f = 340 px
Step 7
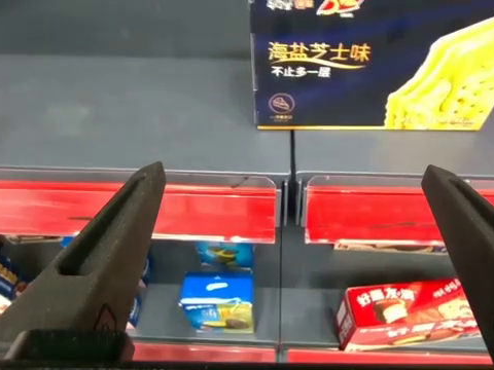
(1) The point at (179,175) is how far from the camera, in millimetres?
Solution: About 224mm
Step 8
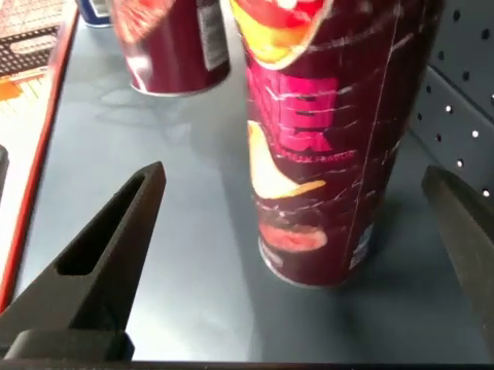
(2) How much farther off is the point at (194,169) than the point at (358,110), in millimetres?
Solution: About 188mm
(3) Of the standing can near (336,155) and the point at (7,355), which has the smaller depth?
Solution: The point at (7,355)
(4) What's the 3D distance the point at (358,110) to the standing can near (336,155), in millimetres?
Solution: About 18mm
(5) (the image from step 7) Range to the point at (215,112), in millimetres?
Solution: About 265mm
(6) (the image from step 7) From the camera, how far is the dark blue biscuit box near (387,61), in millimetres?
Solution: About 194mm
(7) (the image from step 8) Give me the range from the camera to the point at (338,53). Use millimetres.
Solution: About 83mm
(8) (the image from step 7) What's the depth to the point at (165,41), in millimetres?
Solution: About 352mm
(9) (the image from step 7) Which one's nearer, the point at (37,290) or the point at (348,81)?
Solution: The point at (37,290)
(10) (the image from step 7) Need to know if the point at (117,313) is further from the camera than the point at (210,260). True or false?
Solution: False
